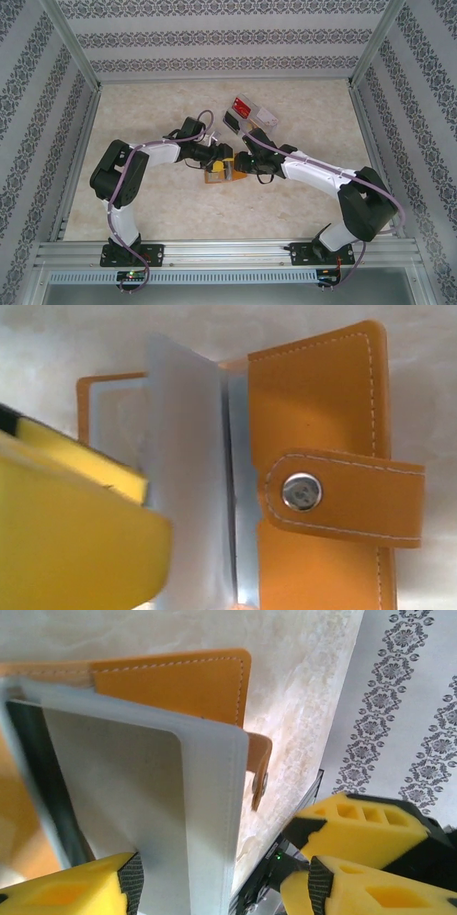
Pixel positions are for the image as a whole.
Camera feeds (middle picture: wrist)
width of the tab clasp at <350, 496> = 0.022 m
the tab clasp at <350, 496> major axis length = 0.041 m
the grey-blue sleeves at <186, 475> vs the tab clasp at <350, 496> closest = the tab clasp
